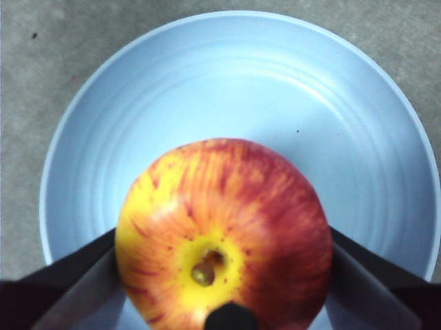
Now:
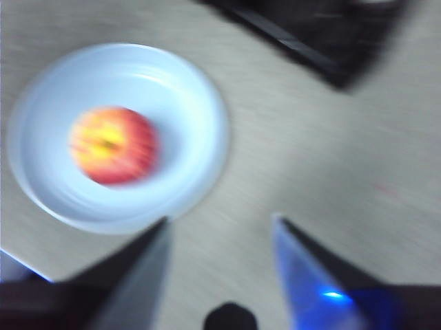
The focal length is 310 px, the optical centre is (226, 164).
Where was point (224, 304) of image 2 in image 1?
out of view
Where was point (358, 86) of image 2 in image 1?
out of view
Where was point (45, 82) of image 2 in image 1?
[107, 81]
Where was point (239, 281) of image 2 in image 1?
out of view
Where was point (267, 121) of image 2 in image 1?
out of view
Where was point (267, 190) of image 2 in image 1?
out of view
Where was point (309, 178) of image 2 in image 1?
out of view
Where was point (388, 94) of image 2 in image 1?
out of view
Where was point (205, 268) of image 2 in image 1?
out of view
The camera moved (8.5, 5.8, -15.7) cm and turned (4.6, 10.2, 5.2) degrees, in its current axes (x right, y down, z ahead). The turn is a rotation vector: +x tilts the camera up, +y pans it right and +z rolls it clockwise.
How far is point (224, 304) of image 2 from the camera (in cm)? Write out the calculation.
Same point in image 1: out of view, so can't triangulate
Depth by eye ~ 29.9 cm
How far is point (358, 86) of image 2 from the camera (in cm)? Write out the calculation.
Same point in image 1: out of view, so can't triangulate
Depth by eye ~ 37.8 cm
